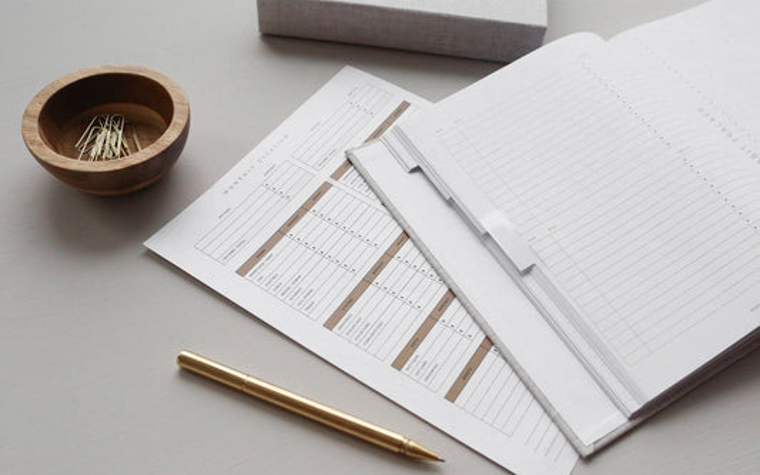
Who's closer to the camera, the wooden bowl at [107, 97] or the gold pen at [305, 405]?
the gold pen
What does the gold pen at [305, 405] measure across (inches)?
0.3in
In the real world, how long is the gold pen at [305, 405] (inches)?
5.6in
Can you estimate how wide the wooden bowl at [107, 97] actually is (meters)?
0.094m
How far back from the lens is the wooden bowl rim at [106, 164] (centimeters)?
56.5cm
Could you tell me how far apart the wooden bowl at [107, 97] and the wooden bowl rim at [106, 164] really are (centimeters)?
7.1cm
